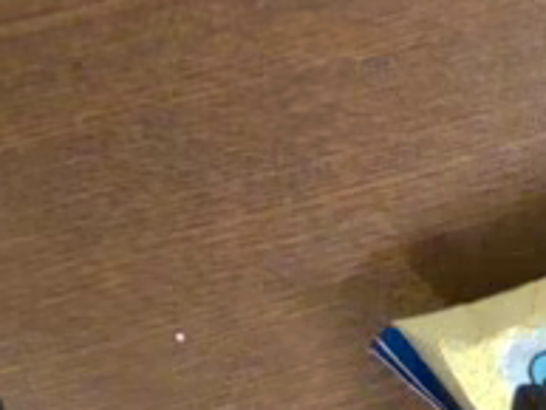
The spot at 29,12 appears at a camera distance of 0.203 m.
The camera's distance to the spot at 372,408 comes out to 0.224 m.
The scene depth at the spot at 15,377 is 0.223 m.
The spot at 451,292 has a depth from the camera of 0.217 m.
Relative to the camera, the spot at 18,258 sits at a depth of 0.216 m.
The distance between the lens and the spot at 108,377 is 0.223 m.
The distance of the spot at 176,171 from the spot at 15,377 is about 0.064 m.
